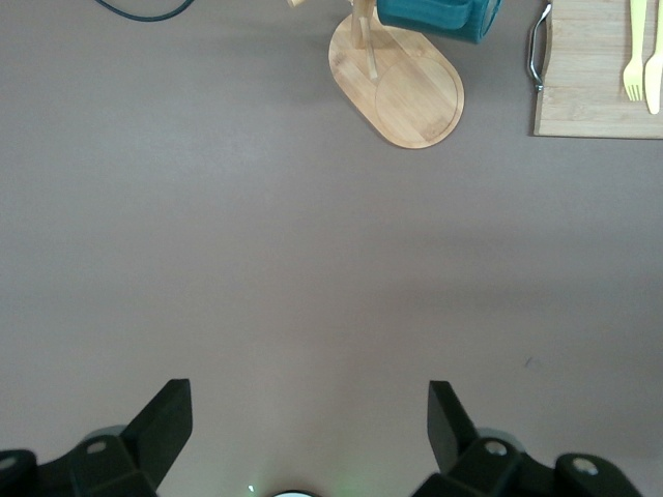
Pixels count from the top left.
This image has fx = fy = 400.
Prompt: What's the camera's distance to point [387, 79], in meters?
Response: 0.574 m from the camera.

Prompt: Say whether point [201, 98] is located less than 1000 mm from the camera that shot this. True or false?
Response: True.

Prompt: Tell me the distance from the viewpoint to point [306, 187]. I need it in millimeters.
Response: Looks like 611 mm.

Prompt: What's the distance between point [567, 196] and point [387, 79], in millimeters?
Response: Straight line: 323 mm.

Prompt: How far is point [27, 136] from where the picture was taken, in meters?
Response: Depth: 0.602 m.

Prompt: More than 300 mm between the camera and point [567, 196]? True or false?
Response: True.

